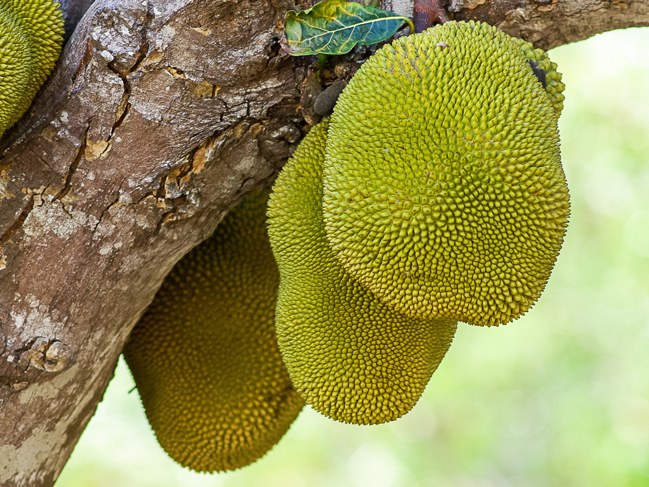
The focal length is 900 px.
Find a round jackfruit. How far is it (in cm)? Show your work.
Pixel: (447, 176)
Endpoints: (437, 27), (458, 319)
Size in the image = sqrt((458 - 437)^2 + (319 - 27)^2) = 293 px
Real size ≈ 25.1 cm
Depth = focal length * real size / size in the image = 900 * 25.1 / 293 = 77.1 cm
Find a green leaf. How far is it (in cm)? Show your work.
Pixel: (338, 27)
Endpoints: (286, 33), (410, 21)
Size in the image = sqrt((410 - 286)^2 + (33 - 21)^2) = 125 px
Real size ≈ 11.7 cm
Depth = focal length * real size / size in the image = 900 * 11.7 / 125 = 84.2 cm
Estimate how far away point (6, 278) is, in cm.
90.0
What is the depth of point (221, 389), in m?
1.095
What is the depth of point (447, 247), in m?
0.759
